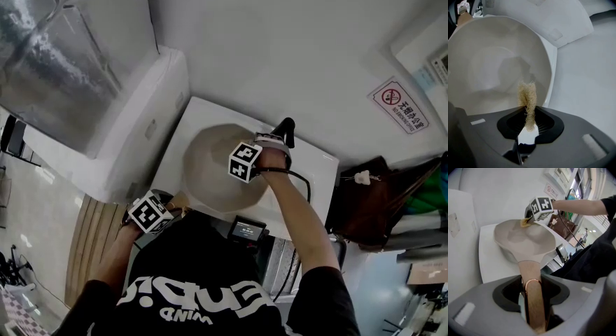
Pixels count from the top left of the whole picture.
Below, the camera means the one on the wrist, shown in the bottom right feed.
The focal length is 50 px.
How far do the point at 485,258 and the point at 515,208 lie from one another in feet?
1.353

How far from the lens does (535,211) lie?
6.41 inches

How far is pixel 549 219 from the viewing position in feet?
2.084

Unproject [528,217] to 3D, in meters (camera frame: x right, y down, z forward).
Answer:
(-0.023, -0.225, 0.287)

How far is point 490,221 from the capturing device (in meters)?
0.261

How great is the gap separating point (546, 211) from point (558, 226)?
1.951 ft

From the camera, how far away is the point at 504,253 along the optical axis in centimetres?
18.2

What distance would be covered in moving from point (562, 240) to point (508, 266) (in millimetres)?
538

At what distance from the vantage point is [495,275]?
0.122 meters

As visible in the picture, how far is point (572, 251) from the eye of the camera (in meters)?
2.213

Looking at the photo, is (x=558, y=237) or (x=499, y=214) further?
(x=558, y=237)

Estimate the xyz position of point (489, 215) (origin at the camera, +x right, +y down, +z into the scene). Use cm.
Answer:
(-29.0, -25.5, 22.7)

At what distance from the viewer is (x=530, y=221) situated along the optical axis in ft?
0.891

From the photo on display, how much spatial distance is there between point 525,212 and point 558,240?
355 millimetres

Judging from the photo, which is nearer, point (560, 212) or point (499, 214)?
point (499, 214)

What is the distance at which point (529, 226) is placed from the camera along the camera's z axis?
0.315m

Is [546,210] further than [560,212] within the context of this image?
No
